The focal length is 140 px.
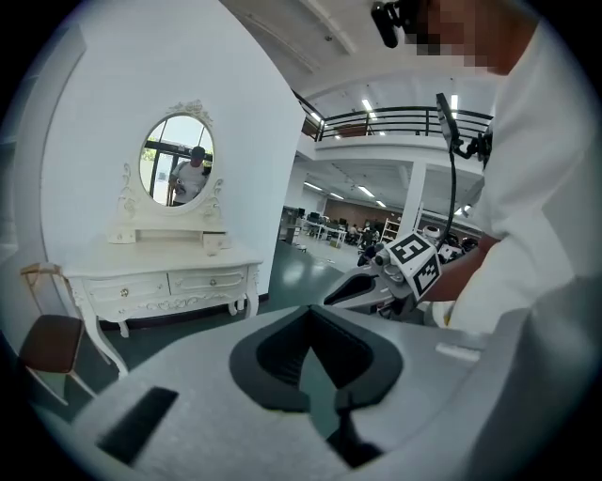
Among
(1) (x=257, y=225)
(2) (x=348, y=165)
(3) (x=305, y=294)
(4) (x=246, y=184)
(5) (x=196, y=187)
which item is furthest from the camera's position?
(2) (x=348, y=165)

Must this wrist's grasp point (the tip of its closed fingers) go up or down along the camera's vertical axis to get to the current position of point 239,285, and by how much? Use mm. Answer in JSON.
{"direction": "down", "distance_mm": 200}

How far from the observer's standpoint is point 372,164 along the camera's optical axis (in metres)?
3.22

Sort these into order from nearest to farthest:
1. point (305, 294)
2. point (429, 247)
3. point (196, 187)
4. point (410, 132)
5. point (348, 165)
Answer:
point (429, 247) → point (196, 187) → point (305, 294) → point (410, 132) → point (348, 165)

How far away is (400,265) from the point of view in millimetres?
189

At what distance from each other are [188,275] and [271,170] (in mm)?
1020

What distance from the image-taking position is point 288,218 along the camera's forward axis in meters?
4.96

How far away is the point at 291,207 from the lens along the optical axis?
4.96m

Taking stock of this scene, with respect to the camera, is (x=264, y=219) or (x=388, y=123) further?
(x=388, y=123)

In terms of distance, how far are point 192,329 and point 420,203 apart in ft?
11.79

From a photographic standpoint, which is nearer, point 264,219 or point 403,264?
point 403,264

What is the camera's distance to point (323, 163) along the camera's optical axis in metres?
4.09

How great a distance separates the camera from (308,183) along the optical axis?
17.452 feet

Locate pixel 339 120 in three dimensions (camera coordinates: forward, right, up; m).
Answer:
(3.206, 1.003, 3.340)

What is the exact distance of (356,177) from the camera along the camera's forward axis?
452.4 centimetres

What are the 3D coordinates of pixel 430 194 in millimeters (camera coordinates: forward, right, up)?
(3175, 3660, 1305)

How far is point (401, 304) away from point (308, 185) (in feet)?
18.46

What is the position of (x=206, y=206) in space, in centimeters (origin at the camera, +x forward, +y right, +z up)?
(83.2, -64.7, 22.8)

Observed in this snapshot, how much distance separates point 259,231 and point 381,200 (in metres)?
5.73

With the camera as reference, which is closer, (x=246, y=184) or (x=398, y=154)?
(x=246, y=184)

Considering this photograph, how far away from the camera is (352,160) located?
119.53 inches

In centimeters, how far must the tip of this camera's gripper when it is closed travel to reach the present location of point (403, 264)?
16.1

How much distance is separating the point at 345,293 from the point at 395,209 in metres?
6.43

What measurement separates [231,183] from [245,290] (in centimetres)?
74.7

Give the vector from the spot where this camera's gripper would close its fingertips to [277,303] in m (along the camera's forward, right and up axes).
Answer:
(1.496, -0.309, -0.716)

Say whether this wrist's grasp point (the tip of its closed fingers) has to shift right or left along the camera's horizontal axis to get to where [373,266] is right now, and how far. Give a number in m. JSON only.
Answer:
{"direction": "right", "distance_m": 0.122}

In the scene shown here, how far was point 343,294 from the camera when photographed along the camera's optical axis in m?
0.24
